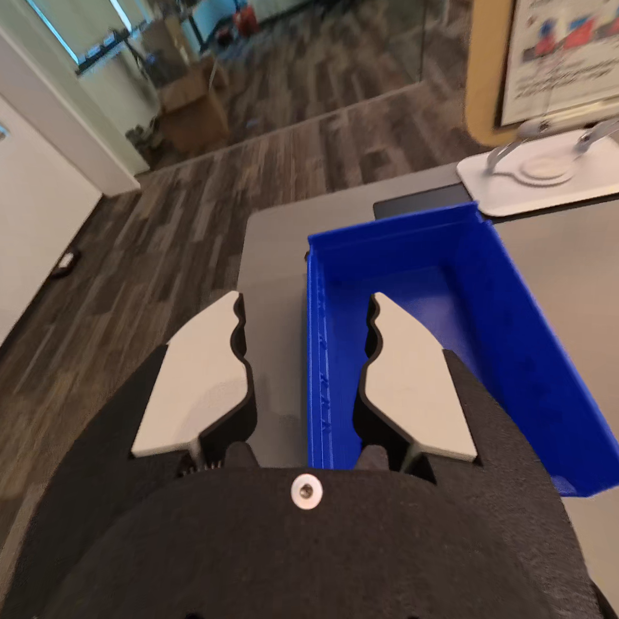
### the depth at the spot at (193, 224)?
around 2.01 m

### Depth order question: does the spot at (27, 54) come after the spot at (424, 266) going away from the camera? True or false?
true

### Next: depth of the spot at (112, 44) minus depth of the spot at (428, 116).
around 1.13 m

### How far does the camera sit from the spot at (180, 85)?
around 2.59 m

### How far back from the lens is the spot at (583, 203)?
around 0.39 m

